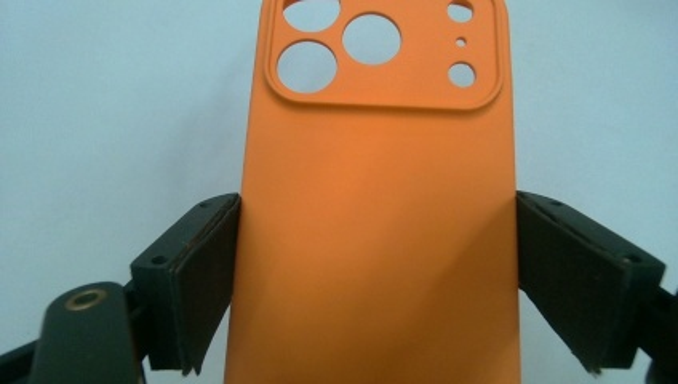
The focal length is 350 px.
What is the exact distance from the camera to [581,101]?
7.05 inches

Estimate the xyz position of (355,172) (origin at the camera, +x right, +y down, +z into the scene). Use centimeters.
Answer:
(0.4, -0.5, 8.3)

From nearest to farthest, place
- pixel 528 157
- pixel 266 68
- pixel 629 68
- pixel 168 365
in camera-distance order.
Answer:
pixel 168 365 → pixel 266 68 → pixel 528 157 → pixel 629 68

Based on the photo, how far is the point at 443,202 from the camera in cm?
8.2

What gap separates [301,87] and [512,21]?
0.425 ft

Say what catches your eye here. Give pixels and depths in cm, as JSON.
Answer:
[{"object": "orange phone case", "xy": [376, 216], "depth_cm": 8.2}]

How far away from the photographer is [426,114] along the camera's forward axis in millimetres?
86

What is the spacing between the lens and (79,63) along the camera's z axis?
0.186 m

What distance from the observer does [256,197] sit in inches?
3.29

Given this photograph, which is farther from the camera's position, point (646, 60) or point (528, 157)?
point (646, 60)

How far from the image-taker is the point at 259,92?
0.087m

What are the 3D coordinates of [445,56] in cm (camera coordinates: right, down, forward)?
(2.7, -3.4, 8.8)

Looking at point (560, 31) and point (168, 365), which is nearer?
point (168, 365)

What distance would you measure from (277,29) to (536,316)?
14.2cm

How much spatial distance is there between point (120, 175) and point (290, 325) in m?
0.129

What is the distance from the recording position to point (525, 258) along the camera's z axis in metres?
0.082

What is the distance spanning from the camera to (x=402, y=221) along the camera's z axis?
0.267 feet

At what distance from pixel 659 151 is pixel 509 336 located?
6.22 inches
